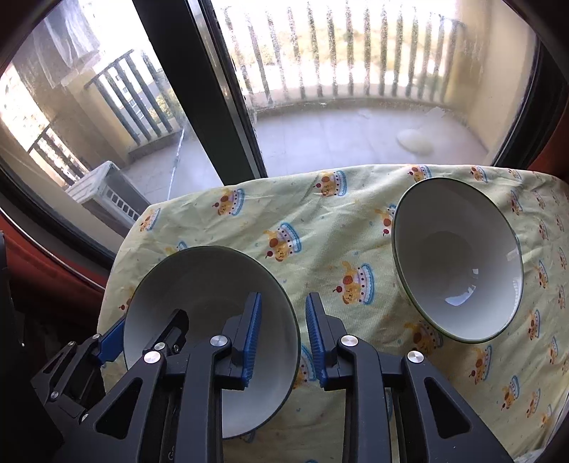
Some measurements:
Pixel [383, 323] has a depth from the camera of 16 centimeters.
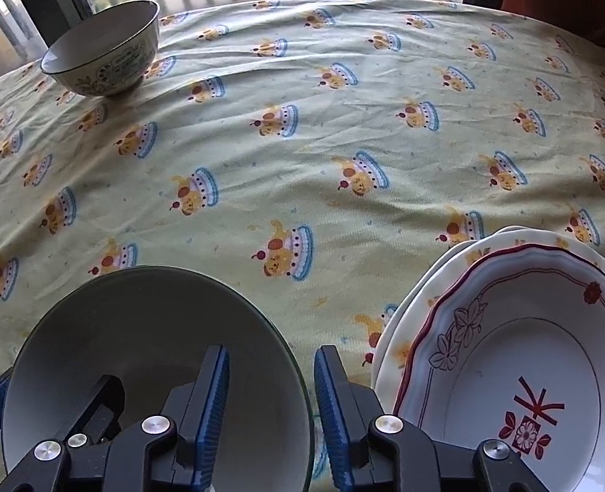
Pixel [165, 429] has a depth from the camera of 7 centimeters.
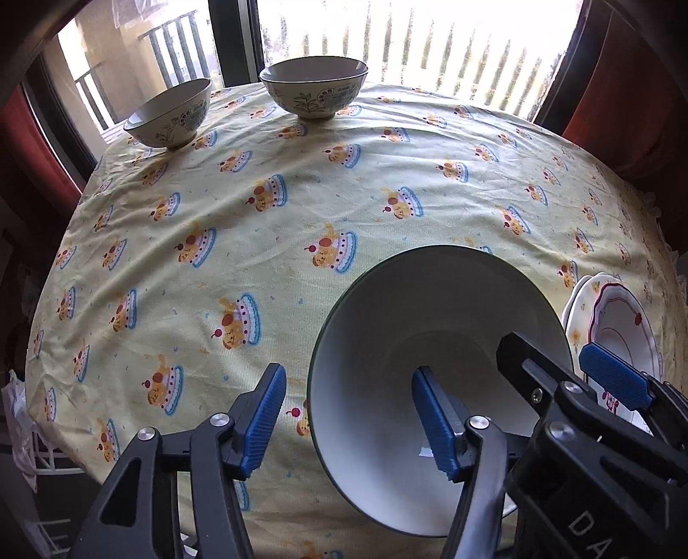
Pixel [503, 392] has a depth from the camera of 11 centimeters.
